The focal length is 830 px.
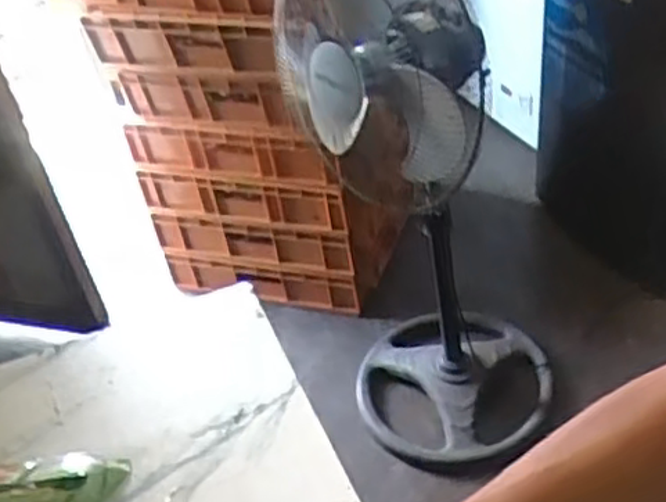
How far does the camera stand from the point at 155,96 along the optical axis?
6.433 ft

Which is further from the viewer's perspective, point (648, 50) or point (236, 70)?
point (236, 70)

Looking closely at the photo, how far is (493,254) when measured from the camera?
2.07 m

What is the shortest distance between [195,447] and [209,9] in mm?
1156

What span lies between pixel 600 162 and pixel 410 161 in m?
0.82

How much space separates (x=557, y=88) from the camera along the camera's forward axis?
189.4 cm

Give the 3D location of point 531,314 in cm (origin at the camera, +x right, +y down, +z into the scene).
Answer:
(47.5, 15.1, 194.8)

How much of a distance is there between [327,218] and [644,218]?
73.1 cm

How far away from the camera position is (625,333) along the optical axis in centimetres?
198.1

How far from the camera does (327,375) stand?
207.3 cm

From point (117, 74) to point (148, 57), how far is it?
3.57 inches

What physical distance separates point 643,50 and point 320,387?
1077 millimetres

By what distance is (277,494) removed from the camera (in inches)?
31.33

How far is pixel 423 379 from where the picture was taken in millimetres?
1862

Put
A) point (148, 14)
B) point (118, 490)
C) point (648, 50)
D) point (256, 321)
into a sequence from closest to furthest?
point (118, 490), point (256, 321), point (648, 50), point (148, 14)

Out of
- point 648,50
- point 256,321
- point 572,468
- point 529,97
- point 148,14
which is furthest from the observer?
point 529,97

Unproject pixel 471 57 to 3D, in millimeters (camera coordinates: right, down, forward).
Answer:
(212, -293, 1273)

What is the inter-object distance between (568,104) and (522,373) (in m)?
0.62

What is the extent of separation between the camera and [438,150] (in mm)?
1165

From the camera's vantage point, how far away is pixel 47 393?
961mm

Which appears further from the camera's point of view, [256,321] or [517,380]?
[517,380]

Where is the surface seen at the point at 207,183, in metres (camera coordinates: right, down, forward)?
(-0.295, -0.156, 2.029)

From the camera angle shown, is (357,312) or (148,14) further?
(357,312)
